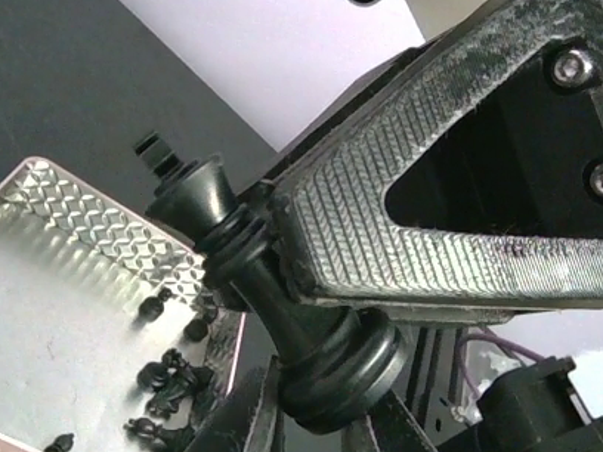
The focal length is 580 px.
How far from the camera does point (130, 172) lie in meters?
0.490

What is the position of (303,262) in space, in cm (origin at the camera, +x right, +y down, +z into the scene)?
(0.0, 0.4, 7.3)

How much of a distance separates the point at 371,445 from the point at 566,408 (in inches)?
15.24

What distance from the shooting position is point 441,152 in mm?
124

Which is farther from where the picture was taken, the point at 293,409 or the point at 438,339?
the point at 438,339

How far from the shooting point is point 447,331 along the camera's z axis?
0.662m

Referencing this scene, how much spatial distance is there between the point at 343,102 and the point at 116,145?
0.426 metres

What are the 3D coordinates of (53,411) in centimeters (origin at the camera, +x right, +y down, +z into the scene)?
(-13.2, 9.9, 31.5)

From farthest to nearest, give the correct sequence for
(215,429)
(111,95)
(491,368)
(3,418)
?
(491,368)
(111,95)
(3,418)
(215,429)

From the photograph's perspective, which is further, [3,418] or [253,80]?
[253,80]

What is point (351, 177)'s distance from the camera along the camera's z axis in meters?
0.077

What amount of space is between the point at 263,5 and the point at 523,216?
2.062 ft

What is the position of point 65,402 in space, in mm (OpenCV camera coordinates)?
(-129, 97, 323)

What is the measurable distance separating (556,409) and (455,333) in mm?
279

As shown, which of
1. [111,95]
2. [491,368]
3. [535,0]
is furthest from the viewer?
[491,368]

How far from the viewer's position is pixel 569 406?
397mm

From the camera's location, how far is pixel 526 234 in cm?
11.5

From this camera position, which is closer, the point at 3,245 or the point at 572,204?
the point at 572,204

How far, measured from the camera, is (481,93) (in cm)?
8.9

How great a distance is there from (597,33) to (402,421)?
0.246 ft

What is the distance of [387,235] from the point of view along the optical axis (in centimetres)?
7.8

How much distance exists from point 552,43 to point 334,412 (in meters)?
0.070

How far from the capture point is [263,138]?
745 millimetres
